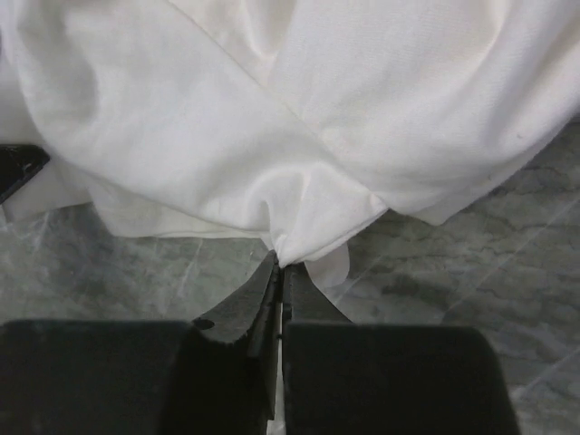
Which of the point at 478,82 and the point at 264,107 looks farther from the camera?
the point at 264,107

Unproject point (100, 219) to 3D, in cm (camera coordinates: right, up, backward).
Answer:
(-13.7, -0.3, -24.6)

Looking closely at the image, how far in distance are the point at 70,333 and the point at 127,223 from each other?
0.204 m

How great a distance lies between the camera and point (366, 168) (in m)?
0.113

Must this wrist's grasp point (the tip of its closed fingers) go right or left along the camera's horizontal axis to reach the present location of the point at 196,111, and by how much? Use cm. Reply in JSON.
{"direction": "left", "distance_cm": 3.6}

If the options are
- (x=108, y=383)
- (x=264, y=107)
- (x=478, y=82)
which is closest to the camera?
(x=108, y=383)

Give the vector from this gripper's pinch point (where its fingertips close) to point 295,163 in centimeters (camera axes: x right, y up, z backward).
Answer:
(0.5, 3.8, 1.7)

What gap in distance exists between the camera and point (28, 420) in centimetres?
2.9

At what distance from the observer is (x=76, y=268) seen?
26.8 cm

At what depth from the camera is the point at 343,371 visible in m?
0.031

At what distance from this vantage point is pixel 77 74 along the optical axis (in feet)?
0.498

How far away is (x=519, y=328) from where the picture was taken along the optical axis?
139 mm

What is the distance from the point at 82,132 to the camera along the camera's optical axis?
6.41 inches

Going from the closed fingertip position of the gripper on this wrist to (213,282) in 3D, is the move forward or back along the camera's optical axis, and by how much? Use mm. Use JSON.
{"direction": "forward", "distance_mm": 58}

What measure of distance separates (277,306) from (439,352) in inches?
2.35

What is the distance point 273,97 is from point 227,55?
2.7 centimetres

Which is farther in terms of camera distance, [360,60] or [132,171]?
[132,171]

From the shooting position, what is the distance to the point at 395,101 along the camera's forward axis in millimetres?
105

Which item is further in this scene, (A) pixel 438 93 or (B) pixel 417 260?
(B) pixel 417 260

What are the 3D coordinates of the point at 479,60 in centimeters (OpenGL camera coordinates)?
(5.0, 4.2, -9.6)

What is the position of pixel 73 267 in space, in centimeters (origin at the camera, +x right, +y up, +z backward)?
(-17.1, -4.0, -26.9)

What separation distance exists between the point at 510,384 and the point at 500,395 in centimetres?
14.3

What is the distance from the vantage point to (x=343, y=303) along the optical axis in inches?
6.77

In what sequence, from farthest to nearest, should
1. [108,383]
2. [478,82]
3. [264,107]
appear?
[264,107] → [478,82] → [108,383]

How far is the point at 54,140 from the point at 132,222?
6.7 cm

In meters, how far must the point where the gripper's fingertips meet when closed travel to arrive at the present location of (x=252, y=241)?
0.045

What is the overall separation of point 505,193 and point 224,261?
5.59 inches
